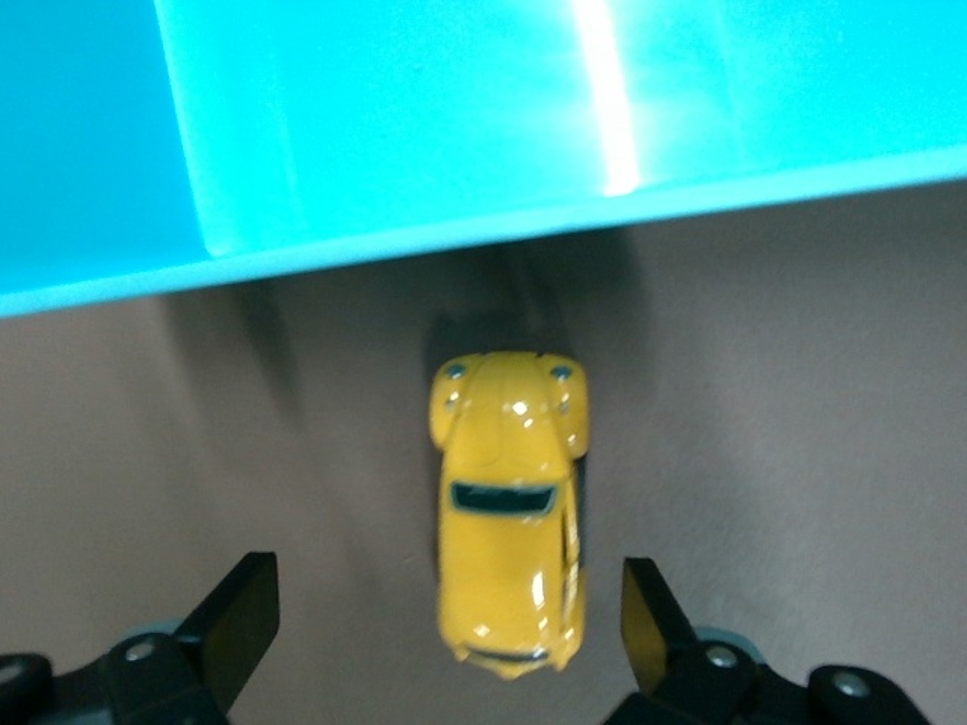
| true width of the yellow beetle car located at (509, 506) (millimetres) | 41 |
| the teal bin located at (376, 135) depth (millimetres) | 185 |
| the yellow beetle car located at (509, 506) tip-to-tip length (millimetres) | 100 |
